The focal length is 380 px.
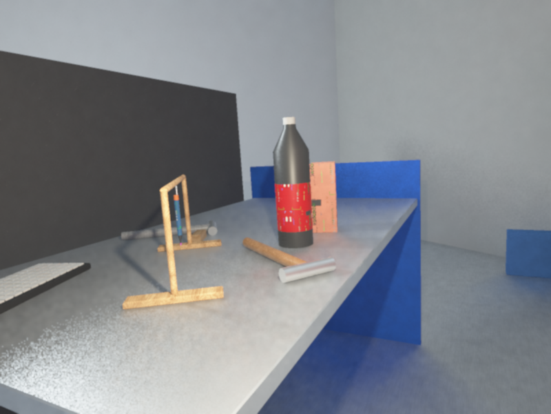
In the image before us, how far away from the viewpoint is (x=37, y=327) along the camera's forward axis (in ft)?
1.863

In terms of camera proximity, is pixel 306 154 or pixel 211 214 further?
pixel 211 214

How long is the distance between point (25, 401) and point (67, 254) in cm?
66.6

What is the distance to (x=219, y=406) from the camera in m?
0.365

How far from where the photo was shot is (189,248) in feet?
3.204

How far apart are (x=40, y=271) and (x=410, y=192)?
133.9 cm

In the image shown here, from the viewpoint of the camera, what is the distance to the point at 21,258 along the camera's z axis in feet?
3.295

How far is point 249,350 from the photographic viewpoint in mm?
465

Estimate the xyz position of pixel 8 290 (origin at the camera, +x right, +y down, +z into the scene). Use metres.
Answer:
(-0.482, 0.151, 0.689)

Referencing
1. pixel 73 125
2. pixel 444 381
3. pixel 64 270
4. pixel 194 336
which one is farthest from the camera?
pixel 444 381

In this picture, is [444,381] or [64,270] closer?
[64,270]

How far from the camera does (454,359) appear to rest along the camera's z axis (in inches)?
61.42

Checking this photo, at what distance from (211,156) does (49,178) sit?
0.764 m

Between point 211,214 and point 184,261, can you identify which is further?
point 211,214

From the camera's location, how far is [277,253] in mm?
801

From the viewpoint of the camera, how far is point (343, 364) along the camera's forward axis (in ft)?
5.153

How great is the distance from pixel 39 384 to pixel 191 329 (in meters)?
0.182

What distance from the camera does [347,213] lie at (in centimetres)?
134.0

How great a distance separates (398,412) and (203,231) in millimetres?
890

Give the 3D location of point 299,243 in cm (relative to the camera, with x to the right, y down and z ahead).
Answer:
(5.7, 8.7, 91.9)

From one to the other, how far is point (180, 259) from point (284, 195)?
285 mm

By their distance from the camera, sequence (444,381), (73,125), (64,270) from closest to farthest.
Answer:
(64,270) → (73,125) → (444,381)

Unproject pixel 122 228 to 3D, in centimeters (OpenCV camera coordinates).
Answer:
(-51.9, 7.2, 129.9)
